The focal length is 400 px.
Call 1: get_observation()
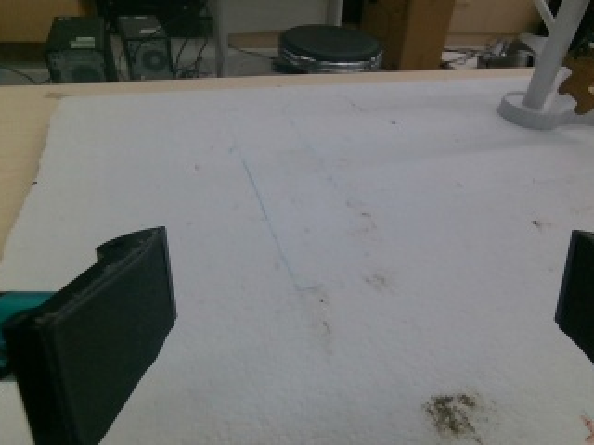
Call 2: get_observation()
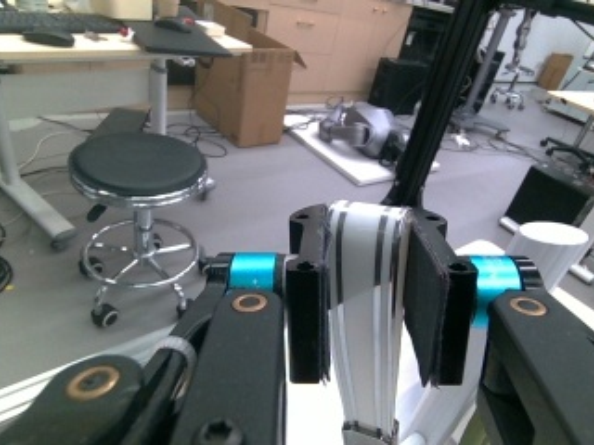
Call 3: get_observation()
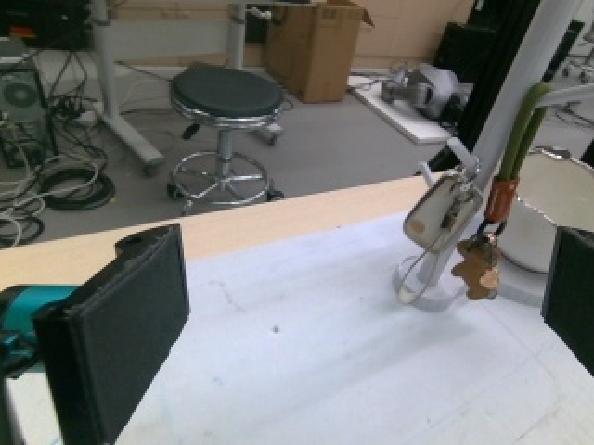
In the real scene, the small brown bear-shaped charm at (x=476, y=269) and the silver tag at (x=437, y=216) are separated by 6.7 centimetres, point to point.
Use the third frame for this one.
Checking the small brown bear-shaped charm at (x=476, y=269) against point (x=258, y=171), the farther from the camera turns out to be point (x=258, y=171).
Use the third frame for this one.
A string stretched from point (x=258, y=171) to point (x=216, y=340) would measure 130.3 centimetres.
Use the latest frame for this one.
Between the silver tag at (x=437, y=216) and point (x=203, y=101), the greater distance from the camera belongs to point (x=203, y=101).
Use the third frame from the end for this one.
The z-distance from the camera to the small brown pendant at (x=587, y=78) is 33.4 centimetres.
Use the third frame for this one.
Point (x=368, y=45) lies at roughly 283.0 centimetres from the camera.
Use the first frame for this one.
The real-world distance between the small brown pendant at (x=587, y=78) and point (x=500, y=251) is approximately 22.2 centimetres.
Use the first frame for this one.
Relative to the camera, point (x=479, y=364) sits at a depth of 17.3 centimetres.
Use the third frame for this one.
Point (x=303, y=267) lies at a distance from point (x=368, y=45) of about 283.2 centimetres.
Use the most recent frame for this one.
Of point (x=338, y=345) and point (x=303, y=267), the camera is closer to point (x=338, y=345).
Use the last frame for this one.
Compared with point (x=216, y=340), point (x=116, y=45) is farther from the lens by 123.4 centimetres.
